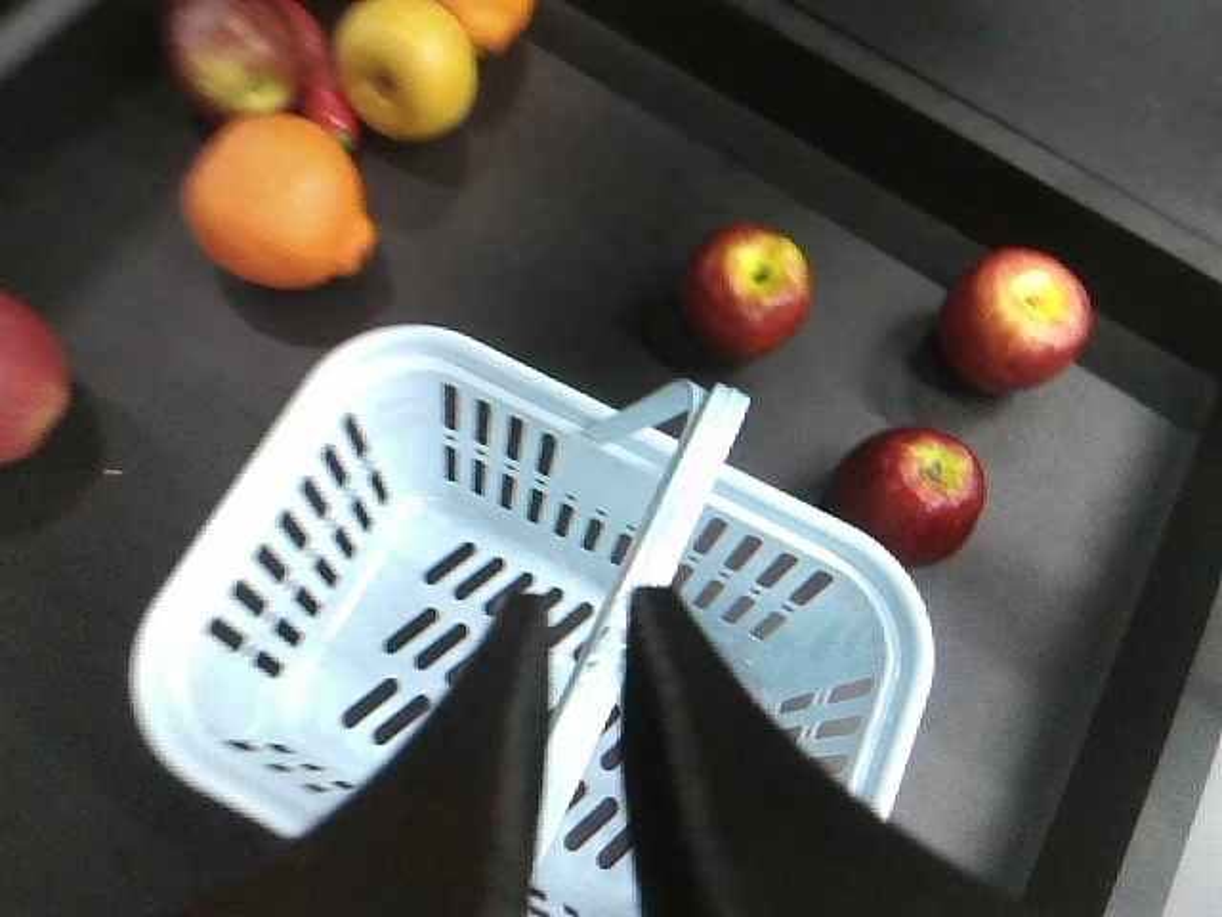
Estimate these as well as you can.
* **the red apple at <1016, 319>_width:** 85mm.
